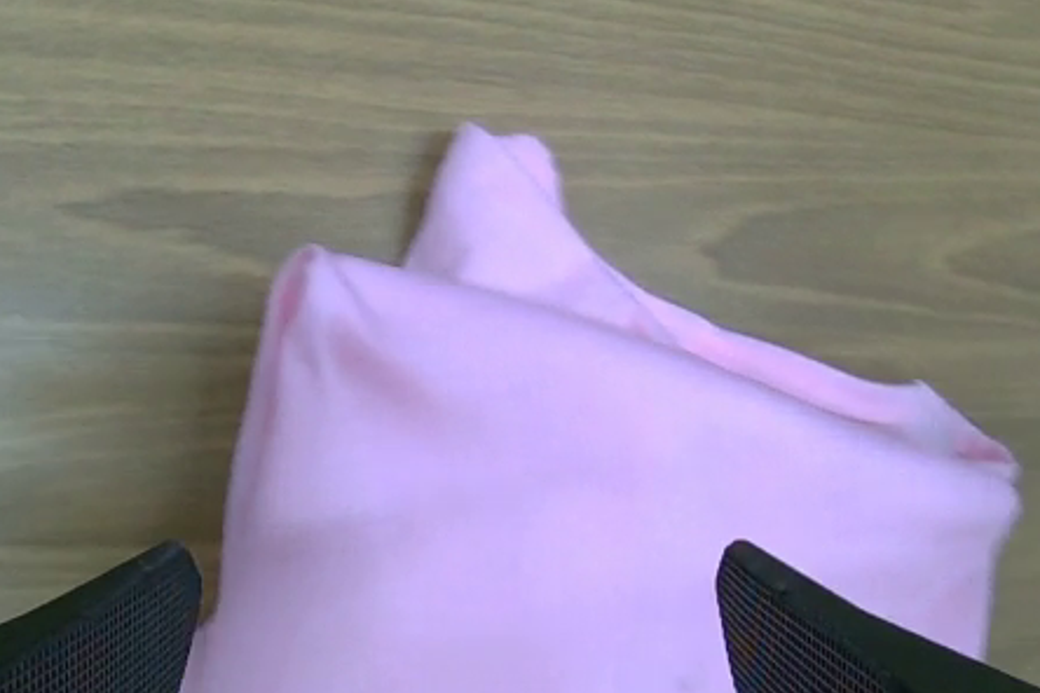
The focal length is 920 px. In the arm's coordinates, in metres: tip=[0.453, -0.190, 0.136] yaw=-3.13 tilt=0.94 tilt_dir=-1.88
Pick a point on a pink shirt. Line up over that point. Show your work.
Pink shirt: at (603, 647)
Where the gripper would land: (324, 521)
Offset right in the image: about 0.081 m
Offset up in the image: about -0.039 m
Image right, in the arm's axes = (cos(yaw), sin(yaw)) = (cos(-3.13), sin(-3.13)) = (-1.000, -0.012)
Image up, in the arm's axes = (-sin(yaw), cos(yaw)) = (0.012, -1.000)
Move = offset right * image right + offset up * image up = 0.081 * (-1.000, -0.012) + (-0.039) * (0.012, -1.000) = (-0.081, 0.038) m
Goal = tip + move = (0.453, -0.190) + (-0.081, 0.038) = (0.372, -0.152) m
Distance to move = sqrt((-0.081)^2 + 0.038^2) = 0.089 m
Lined up before moving (within 0.02 m)? 0.089 >= 0.02, so no
